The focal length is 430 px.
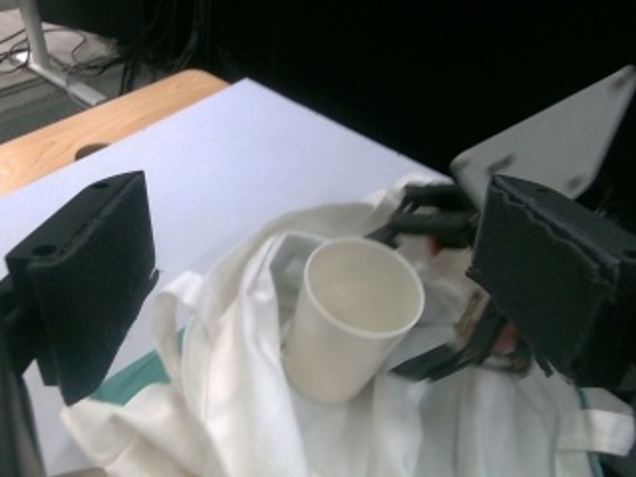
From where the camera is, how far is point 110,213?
0.082 metres

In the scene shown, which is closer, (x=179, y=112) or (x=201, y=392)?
(x=201, y=392)

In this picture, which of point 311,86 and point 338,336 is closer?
point 338,336

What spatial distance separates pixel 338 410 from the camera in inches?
11.97

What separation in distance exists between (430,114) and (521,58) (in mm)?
251

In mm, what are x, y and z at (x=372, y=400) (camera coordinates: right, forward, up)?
(37, 301, -112)

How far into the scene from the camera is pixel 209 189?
1.449 ft

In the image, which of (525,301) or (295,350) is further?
(295,350)

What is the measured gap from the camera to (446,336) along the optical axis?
1.157ft

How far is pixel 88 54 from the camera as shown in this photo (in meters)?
1.900

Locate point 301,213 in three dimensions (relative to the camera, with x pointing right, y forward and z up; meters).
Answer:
(-0.013, 0.310, 0.018)

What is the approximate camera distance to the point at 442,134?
3.897ft

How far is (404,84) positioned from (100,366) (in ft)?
4.048

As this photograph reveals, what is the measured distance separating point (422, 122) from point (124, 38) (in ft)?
4.317

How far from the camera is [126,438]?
223mm

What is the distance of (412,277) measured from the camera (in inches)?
10.64

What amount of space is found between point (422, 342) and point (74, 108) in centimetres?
170.6
